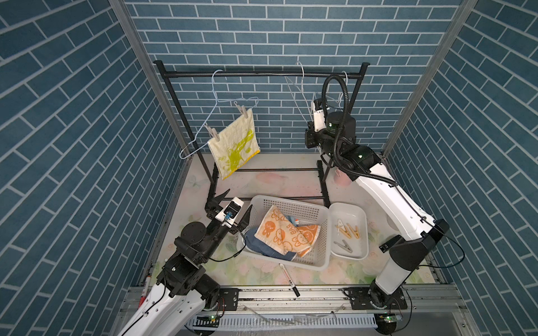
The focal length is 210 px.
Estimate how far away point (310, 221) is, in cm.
94.2
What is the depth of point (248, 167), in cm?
116.0
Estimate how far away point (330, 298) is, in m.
0.77
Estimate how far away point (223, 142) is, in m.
0.77
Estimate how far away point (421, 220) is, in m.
0.45
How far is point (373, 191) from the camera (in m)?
0.50
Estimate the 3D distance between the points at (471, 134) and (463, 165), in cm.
11.1
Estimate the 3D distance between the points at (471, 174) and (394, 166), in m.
0.49
